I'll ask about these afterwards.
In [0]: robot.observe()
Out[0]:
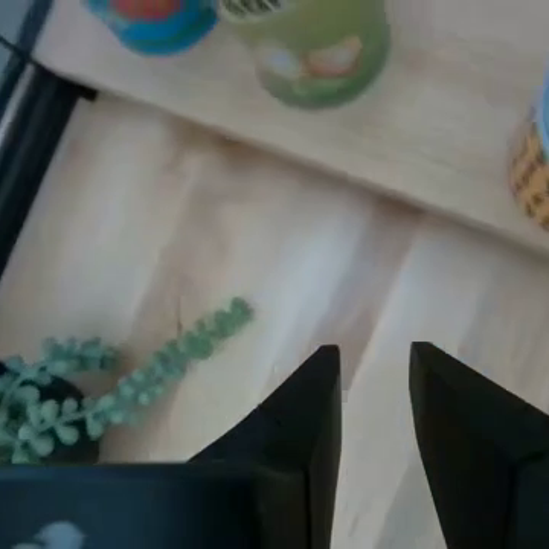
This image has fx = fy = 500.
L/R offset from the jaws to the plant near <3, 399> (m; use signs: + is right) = -0.160
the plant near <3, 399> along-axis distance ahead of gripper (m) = 0.096
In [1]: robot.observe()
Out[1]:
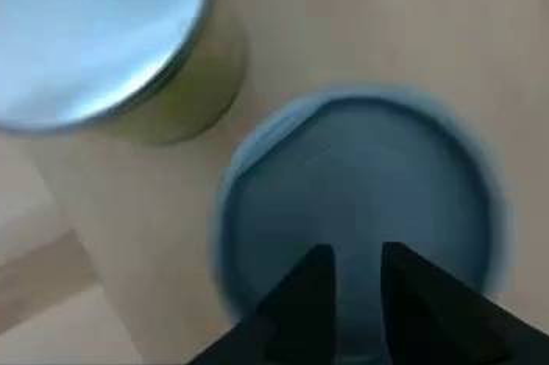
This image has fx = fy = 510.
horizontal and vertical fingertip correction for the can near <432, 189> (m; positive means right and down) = 0.018, -0.013
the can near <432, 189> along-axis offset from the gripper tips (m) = 0.014
